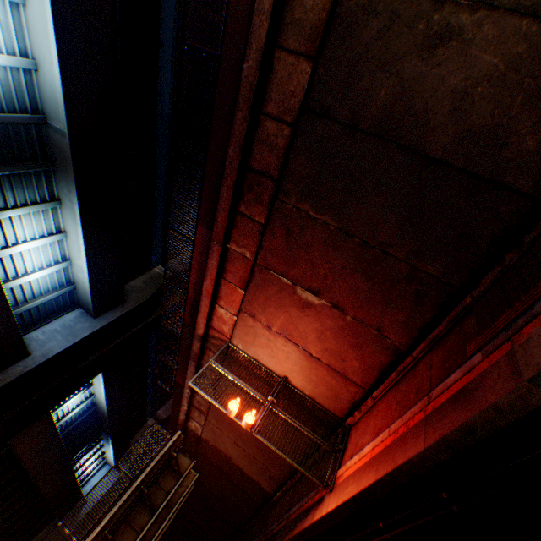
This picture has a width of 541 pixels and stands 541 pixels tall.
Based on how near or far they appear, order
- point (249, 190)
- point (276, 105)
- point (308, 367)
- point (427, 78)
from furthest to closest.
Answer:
point (308, 367) → point (249, 190) → point (276, 105) → point (427, 78)

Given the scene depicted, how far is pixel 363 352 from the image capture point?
7426mm

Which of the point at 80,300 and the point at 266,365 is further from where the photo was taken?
the point at 80,300

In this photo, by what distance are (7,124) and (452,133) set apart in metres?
14.1

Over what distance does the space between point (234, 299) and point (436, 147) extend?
6647 millimetres

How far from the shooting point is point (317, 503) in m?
7.54

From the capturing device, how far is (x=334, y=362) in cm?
806

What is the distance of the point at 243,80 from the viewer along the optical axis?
575cm

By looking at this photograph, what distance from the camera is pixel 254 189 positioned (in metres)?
6.89

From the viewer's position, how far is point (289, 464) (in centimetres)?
1167

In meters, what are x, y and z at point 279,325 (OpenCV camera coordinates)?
(0.28, 1.75, 8.53)

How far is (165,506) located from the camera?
50.0ft

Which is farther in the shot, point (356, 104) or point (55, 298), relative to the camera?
point (55, 298)

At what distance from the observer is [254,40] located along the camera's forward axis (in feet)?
17.5

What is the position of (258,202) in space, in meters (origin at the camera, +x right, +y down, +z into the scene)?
(-0.32, -1.76, 6.99)

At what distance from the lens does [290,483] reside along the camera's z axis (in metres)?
12.0

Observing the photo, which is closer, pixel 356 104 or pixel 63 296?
pixel 356 104

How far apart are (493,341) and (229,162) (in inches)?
251

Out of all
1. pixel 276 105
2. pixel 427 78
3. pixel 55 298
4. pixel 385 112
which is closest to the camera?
pixel 427 78

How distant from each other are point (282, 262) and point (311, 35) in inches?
189

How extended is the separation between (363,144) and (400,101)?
89 cm

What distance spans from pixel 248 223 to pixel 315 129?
286cm

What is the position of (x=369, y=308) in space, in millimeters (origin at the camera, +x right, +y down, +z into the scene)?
(2487, 942, 6773)
